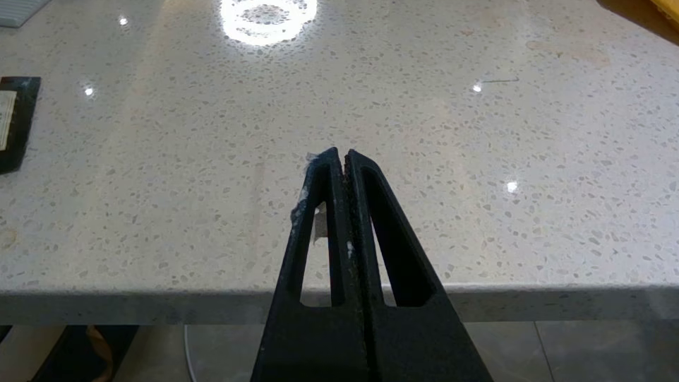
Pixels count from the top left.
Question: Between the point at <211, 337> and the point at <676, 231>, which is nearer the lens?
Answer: The point at <676, 231> is nearer.

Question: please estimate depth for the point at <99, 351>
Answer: 91.0 centimeters, roughly.

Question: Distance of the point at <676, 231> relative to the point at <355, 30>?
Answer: Approximately 23.9 centimeters.

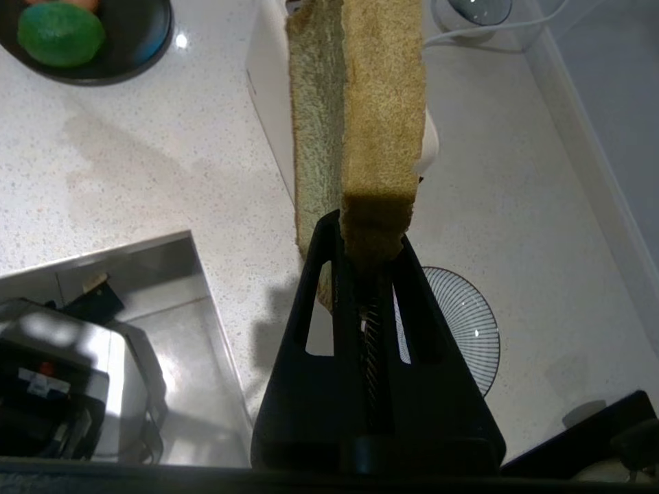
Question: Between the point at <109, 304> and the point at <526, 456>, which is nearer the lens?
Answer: The point at <526, 456> is nearer.

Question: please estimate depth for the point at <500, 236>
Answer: 63.7 centimeters, roughly.

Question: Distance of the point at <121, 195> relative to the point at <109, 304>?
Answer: Approximately 88.1 centimeters.

